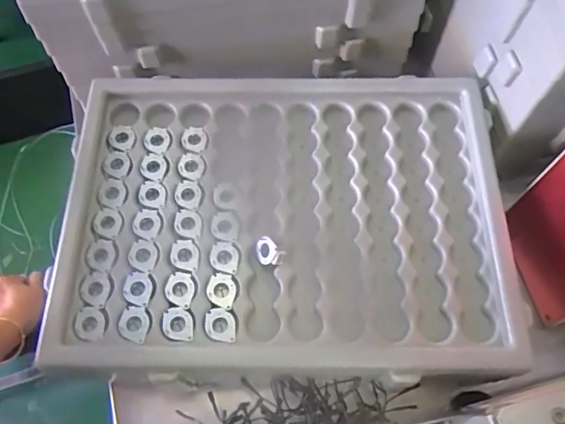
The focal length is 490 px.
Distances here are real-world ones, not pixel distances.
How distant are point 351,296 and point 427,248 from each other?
8.5 cm

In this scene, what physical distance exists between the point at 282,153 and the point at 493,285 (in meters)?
0.23

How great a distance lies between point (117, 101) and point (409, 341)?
0.37m

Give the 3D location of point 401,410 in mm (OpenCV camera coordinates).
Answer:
(107, 178, 437)

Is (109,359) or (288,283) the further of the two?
(288,283)

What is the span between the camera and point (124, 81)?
0.50 meters

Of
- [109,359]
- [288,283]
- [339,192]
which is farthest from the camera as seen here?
[339,192]

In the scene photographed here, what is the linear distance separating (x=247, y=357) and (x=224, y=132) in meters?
0.22

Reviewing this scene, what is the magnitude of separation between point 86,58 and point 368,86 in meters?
0.29

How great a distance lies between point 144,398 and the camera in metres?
0.55

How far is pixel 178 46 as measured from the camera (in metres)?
0.52

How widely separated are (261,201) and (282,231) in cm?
3.7

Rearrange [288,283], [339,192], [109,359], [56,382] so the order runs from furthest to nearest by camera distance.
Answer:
[56,382] > [339,192] > [288,283] > [109,359]

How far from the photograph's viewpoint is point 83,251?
43.2 centimetres

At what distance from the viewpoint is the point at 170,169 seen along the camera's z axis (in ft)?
1.54

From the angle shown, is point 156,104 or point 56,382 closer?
point 156,104

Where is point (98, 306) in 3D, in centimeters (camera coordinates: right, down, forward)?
(-15.6, 8.0, 41.5)

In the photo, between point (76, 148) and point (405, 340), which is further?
point (76, 148)

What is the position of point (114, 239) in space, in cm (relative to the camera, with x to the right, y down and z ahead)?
(-15.2, 2.5, 43.9)

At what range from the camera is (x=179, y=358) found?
0.38m

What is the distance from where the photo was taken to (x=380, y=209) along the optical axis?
18.26 inches

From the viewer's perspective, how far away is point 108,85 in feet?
1.63

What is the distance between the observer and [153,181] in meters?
0.47
